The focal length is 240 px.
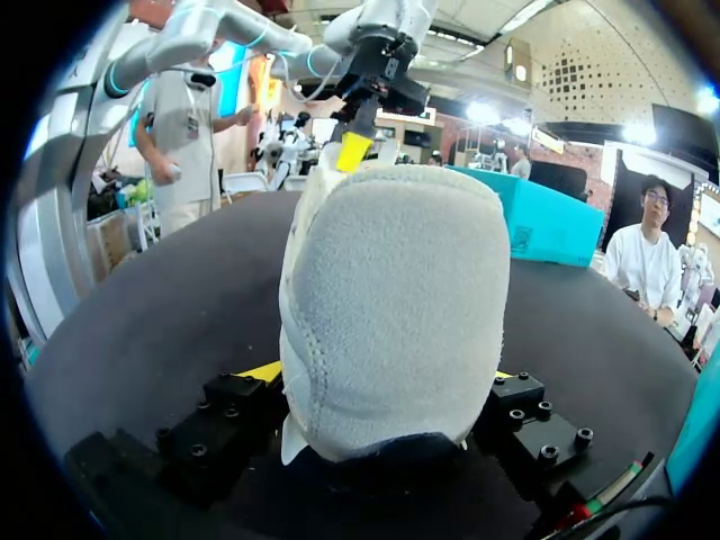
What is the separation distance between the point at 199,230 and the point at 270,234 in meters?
0.181

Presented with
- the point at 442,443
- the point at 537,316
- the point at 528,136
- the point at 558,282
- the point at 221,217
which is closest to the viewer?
the point at 442,443

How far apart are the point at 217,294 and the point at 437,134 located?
20.431 ft

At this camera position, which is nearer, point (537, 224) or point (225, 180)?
point (537, 224)

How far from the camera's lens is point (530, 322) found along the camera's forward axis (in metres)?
0.205

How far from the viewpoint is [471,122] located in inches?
192.16

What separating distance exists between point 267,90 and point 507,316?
5379 millimetres

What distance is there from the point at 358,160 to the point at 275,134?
14.214 ft

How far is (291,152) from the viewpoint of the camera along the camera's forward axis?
8.328 ft

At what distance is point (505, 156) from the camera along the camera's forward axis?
3.392 m

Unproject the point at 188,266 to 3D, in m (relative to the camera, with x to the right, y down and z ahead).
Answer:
(-0.251, -0.014, 0.246)

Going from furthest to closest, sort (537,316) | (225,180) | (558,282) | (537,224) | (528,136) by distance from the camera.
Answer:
(528,136) > (225,180) > (537,224) > (558,282) > (537,316)

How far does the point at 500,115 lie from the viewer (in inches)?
180.77

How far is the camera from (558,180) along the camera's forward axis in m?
4.140

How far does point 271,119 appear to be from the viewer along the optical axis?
3.458 meters

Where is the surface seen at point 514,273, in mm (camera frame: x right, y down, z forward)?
(209, -4, 313)

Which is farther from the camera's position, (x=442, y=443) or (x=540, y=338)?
(x=540, y=338)

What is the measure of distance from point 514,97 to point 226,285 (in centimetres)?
721.9

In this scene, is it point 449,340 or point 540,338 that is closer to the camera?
point 449,340

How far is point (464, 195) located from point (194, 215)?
3.355ft

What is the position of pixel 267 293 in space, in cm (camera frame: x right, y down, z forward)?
(-10.6, 1.6, 21.5)

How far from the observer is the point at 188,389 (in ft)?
0.340

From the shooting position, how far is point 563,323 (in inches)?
8.03
